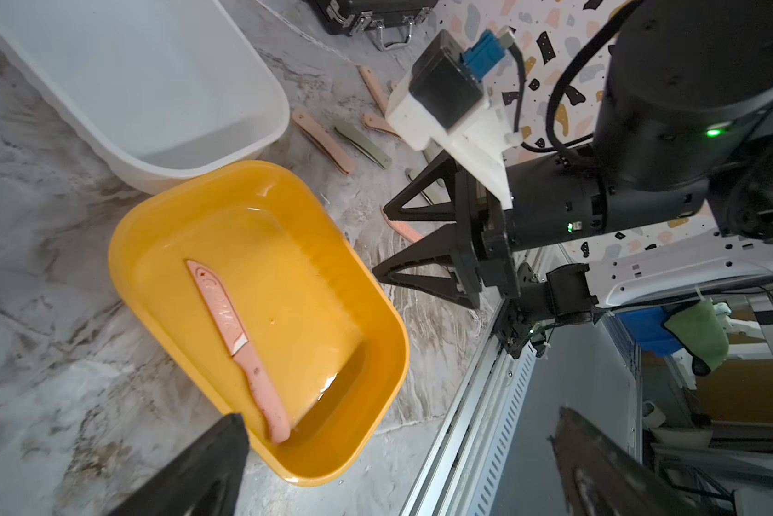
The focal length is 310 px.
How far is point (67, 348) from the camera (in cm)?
21.4
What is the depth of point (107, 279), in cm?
23.8
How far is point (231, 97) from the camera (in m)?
0.336
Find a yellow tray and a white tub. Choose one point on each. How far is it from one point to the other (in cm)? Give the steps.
Yellow tray: pixel (244, 219), depth ≈ 31.1 cm
White tub: pixel (125, 41), depth ≈ 28.9 cm
Gap in the image plane ≈ 18.4 cm
Depth gap = 31.1 − 28.9 = 2.2 cm
Distance = √(gap in the image plane² + depth gap²) = √(18.4² + 2.2²) = 18.5 cm
